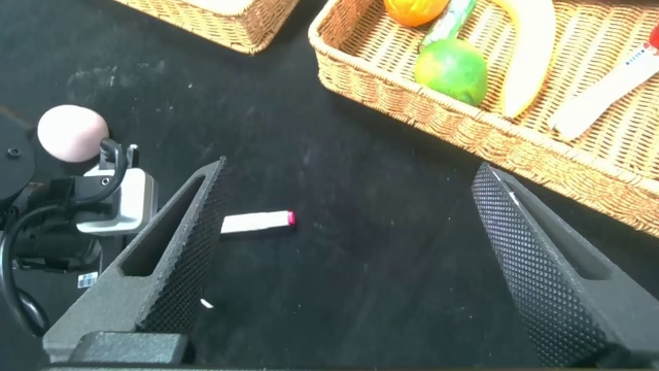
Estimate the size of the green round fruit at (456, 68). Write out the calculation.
True span ≈ 6.6 cm
Edges: (421, 53), (486, 81)
Apparent span = √((486 - 421)² + (81 - 53)²) = 71 px
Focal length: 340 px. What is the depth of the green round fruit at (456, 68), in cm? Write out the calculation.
Distance from the camera = focal length · true span / apparent span = 340 · 6.6 / 71 = 31.6 cm
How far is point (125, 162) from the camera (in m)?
0.206
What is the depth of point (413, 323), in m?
0.299
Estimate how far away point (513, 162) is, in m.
0.317
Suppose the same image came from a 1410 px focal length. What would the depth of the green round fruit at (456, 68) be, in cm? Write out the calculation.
Distance from the camera = focal length · true span / apparent span = 1410 · 6.6 / 71 = 131.1 cm
